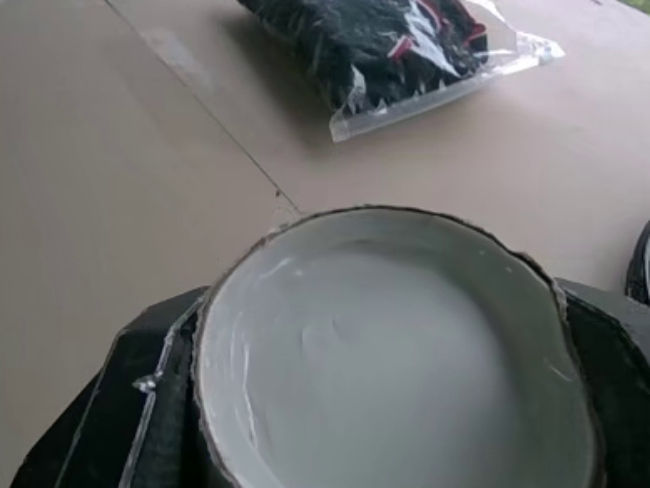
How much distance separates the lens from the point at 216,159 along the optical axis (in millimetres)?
389

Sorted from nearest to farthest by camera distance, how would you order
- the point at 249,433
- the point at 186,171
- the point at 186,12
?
the point at 249,433 < the point at 186,171 < the point at 186,12

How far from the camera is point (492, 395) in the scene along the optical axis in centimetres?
8.2

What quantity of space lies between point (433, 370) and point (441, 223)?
0.072 ft

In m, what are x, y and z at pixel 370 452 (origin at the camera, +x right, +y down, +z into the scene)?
(0.005, 0.024, 0.077)

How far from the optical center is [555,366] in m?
0.08

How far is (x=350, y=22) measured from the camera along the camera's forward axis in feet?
1.42

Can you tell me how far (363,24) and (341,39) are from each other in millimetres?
22

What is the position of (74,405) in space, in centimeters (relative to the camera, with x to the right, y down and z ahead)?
(-2.7, 1.8, 7.2)

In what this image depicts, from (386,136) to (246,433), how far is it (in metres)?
0.34

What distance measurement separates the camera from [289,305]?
0.09 m

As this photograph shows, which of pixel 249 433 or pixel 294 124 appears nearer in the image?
pixel 249 433

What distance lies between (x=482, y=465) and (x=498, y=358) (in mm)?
15

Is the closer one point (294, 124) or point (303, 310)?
point (303, 310)

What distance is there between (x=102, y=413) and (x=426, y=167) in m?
0.33

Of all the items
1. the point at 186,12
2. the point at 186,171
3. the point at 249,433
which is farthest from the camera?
the point at 186,12

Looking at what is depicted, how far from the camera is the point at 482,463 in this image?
0.249ft

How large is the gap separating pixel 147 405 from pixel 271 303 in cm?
2.4

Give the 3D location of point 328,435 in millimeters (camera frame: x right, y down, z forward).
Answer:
(0, 22, 78)

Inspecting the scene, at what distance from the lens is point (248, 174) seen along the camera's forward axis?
0.38 m

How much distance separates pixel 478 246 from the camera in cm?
9.2

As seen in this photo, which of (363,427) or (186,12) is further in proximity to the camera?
(186,12)

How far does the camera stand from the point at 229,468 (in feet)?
0.23
